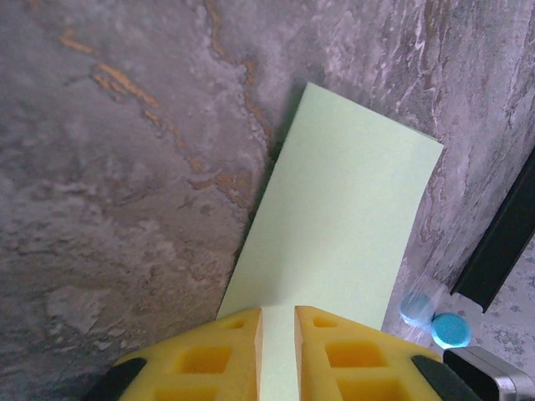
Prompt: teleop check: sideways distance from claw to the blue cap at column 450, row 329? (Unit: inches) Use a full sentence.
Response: Measured left/right from the fingertips, the blue cap at column 450, row 329 sits 8.4 inches right.

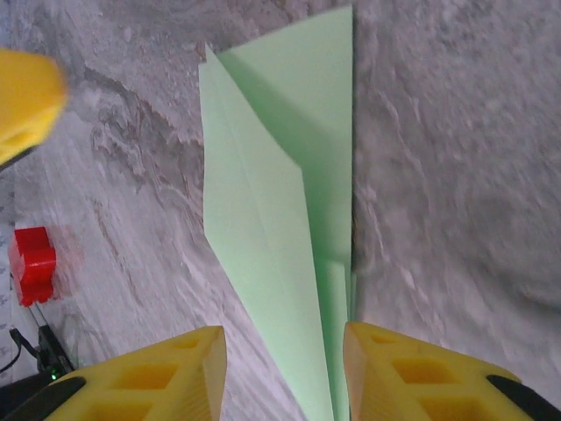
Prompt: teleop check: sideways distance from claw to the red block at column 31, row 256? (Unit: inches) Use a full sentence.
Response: Measured left/right from the fingertips, the red block at column 31, row 256 sits 11.7 inches left.

